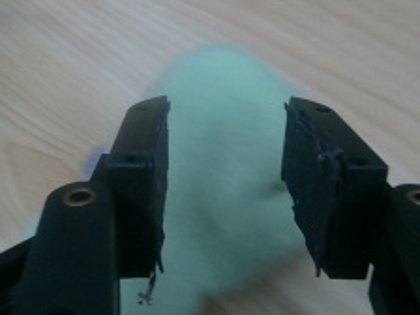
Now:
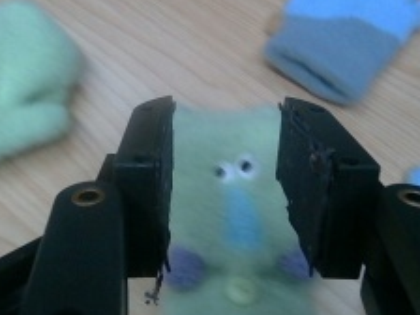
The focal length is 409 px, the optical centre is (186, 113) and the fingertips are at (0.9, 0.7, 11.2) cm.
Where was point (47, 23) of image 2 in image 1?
[264, 73]
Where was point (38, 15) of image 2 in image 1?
[253, 65]
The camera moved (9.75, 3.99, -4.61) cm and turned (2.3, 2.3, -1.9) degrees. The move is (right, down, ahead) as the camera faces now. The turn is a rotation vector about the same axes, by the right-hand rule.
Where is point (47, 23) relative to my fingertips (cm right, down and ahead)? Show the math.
Match in image 1: (264, 73)
Lens distortion: small
With the camera's turn undone = (264, 73) rotated by (-2.3, -2.3, 1.9) degrees = (248, 92)
Disparity in x = 248 - 47 = 201 px
Pixels from centre = 248 - 186 = 62 px
Depth = (focal length * move right - pixels from centre * move ahead) / disparity = (409 * 9.75 - 62 * (-4.61)) / 201 = (3987.75 - (-285.82)) / 201 = 4273.57 / 201 = 21.3 cm
Right of the camera = (x - centre x) * depth / focal length = (47 - 186) * 21.3 / 409 = -7.2 cm
Down from the camera = (y - centre y) * depth / focal length = (23 - 113) * 21.3 / 409 = -4.7 cm
Offset = (right, down, depth) - fingertips = (-7.2, -4.7, 21.3) - (0.9, 0.7, 11.2) = (-8.1, -5.4, 10.1) cm
Would closing now pinch that exact spot? no
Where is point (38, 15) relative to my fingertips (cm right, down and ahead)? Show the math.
Match in image 1: (253, 65)
Lens distortion: small
With the camera's turn undone = (253, 65) rotated by (-2.3, -2.3, 1.9) degrees = (237, 84)
Disparity in x = 237 - 38 = 199 px
Pixels from centre = 237 - 186 = 51 px
Depth = (focal length * move right - pixels from centre * move ahead) / disparity = (409 * 9.75 - 51 * (-4.61)) / 199 = (3987.75 - (-235.11)) / 199 = 4222.86 / 199 = 21.2 cm
Right of the camera = (x - centre x) * depth / focal length = (38 - 186) * 21.2 / 409 = -7.7 cm
Down from the camera = (y - centre y) * depth / focal length = (15 - 113) * 21.2 / 409 = -5.1 cm
Offset = (right, down, depth) - fingertips = (-7.7, -5.1, 21.2) - (0.9, 0.7, 11.2) = (-8.6, -5.8, 10.0) cm
Would closing now pinch that exact spot? no
